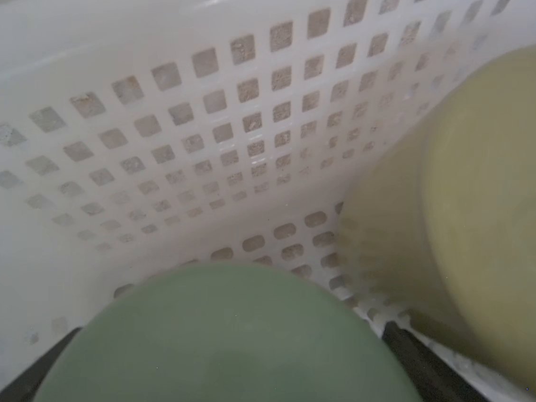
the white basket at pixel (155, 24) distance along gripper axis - 0.011 m.
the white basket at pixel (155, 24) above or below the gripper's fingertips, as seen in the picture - Above.
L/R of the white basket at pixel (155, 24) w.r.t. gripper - Left.
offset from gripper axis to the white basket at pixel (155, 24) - Left 0.019 m and up 0.081 m.
